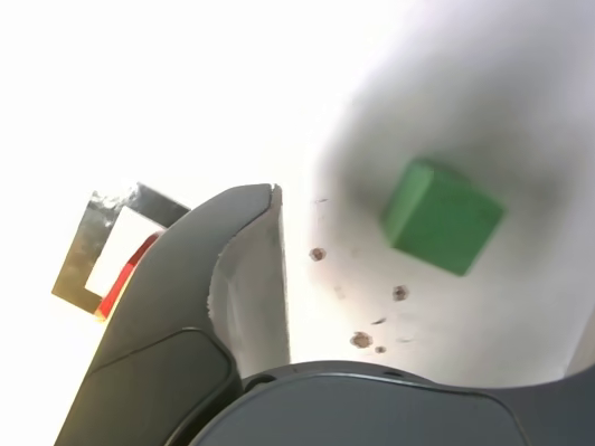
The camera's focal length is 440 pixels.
the green cube distance from lens ... 7.9 inches
3D distance between the surface at 170,173 and the surface at 376,70 ... 4.7 inches
